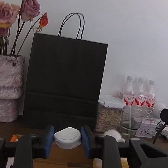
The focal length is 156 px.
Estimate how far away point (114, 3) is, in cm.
57.4
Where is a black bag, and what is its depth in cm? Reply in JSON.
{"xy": [65, 84], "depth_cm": 52.2}
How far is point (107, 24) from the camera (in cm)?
59.5
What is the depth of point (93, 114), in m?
0.55
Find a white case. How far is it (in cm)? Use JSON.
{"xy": [67, 137], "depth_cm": 12.6}
